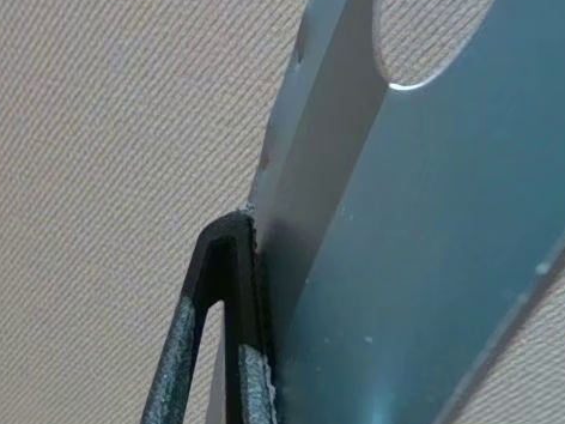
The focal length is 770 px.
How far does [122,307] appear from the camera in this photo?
7.53 inches

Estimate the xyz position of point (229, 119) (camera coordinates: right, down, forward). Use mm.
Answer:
(-12, -19, 165)

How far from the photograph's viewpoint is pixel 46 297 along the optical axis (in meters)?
0.20

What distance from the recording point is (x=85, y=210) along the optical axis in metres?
0.18

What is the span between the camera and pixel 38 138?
0.18 metres

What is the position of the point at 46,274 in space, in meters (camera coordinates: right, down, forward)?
(-0.061, 0.016, 0.193)

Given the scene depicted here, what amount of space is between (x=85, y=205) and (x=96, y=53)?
3.7cm

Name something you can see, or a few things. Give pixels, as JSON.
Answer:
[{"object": "sign", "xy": [456, 205]}]

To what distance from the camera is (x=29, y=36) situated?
169mm

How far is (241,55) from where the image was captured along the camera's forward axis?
0.523ft

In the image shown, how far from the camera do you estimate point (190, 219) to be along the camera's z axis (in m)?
0.18

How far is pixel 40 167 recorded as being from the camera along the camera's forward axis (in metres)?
0.18
